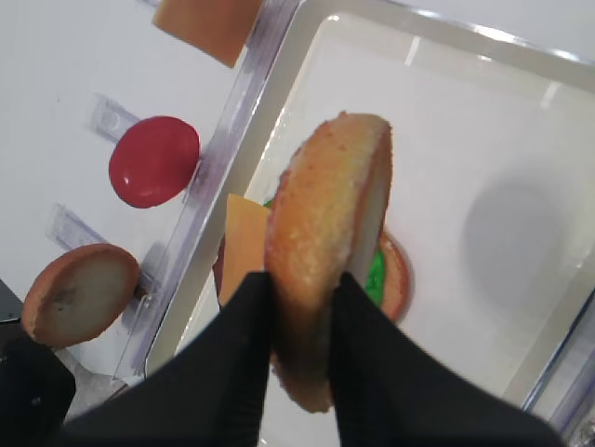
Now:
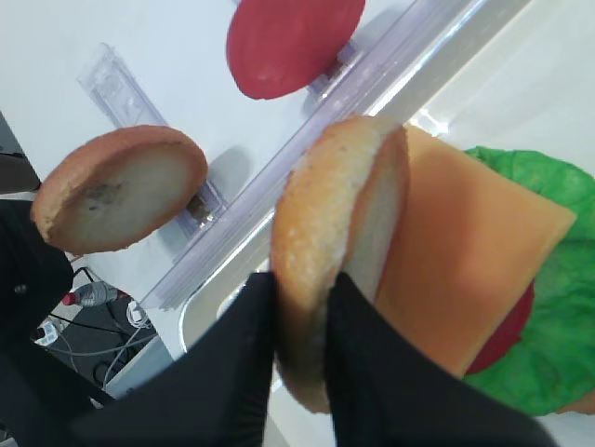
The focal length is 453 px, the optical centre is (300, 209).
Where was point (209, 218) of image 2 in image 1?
[149, 296]
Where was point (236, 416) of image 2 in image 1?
on the gripper
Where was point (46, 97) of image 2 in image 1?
[26, 253]
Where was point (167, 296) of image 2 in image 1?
[137, 364]
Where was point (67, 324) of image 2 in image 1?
out of view
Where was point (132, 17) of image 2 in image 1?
[71, 180]
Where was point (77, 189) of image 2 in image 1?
[45, 298]
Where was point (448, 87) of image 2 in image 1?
[261, 164]
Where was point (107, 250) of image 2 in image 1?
[82, 340]
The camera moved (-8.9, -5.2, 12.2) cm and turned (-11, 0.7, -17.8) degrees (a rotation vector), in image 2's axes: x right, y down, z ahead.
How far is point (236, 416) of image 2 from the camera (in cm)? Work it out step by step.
In image 1: it moves with the camera, so can't triangulate
Estimated depth: about 5.9 cm
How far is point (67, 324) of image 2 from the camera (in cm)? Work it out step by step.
In image 1: out of view, so can't triangulate
Estimated depth: about 161.3 cm
